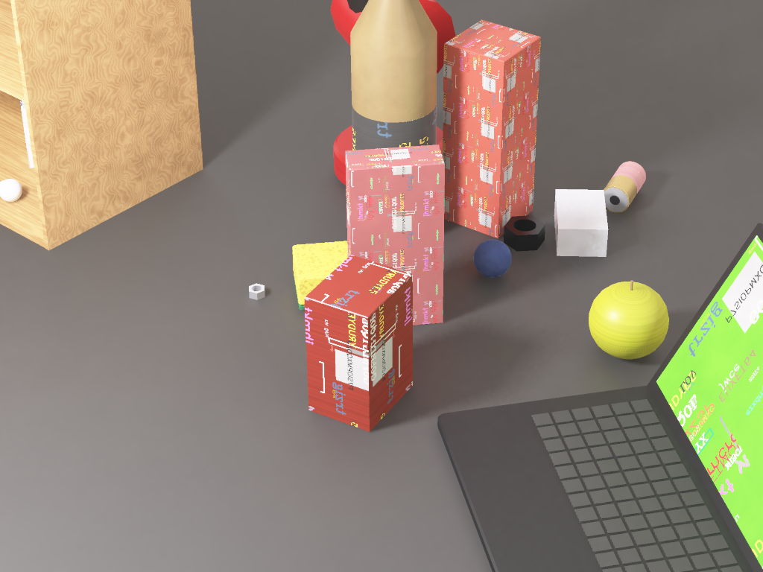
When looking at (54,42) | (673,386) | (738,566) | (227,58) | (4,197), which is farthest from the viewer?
(227,58)

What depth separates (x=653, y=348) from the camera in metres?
1.637

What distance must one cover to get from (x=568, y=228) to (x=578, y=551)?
47.2 cm

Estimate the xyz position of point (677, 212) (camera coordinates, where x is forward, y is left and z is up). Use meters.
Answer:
(1.887, -0.326, 0.081)

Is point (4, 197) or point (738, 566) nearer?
point (738, 566)

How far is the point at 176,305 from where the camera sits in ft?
5.726

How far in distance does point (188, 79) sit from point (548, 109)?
1.507 ft

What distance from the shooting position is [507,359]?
1664mm

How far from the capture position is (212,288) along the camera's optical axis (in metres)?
1.771

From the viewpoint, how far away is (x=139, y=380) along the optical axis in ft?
5.384

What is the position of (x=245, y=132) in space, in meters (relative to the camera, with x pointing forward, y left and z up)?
(2.049, 0.163, 0.184)

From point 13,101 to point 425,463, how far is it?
2.777ft

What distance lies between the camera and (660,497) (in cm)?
147.3

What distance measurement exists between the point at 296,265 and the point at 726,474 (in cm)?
49.9

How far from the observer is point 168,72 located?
6.148 ft

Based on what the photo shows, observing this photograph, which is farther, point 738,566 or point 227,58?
point 227,58

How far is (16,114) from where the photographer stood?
6.819ft
